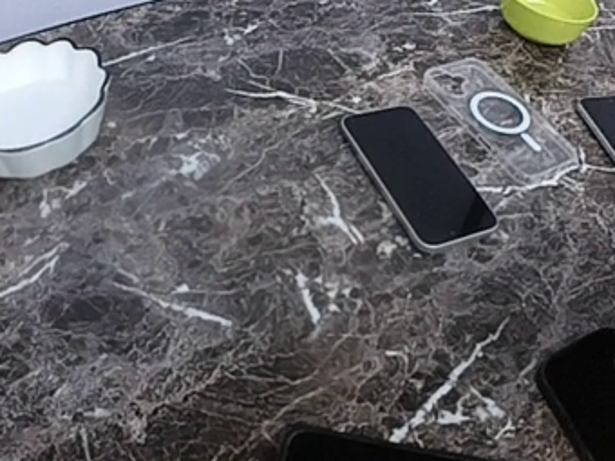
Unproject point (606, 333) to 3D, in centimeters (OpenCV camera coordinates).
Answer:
(21.1, 7.3, 39.9)

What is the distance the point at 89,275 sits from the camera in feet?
1.312

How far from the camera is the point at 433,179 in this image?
46.9cm

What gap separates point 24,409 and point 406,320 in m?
0.248

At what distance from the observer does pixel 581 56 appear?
621 millimetres

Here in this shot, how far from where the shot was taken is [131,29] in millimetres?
575

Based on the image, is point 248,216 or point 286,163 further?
point 286,163

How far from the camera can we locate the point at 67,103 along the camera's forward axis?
0.473m

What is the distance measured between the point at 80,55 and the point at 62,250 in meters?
0.175

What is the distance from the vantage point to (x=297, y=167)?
47.7 centimetres

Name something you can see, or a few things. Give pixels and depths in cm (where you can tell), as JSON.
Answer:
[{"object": "white bowl", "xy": [26, 111], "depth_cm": 47.2}, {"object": "green bowl", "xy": [545, 4]}, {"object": "clear case", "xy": [503, 120]}]

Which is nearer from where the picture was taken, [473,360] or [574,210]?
[473,360]

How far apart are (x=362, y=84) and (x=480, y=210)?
171mm

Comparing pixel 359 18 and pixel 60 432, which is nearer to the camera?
pixel 60 432

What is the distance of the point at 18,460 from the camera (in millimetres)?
317

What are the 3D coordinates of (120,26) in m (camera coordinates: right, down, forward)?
(-0.187, -0.203, 0.578)

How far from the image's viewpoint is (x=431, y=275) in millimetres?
424

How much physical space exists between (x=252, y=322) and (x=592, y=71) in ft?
1.533
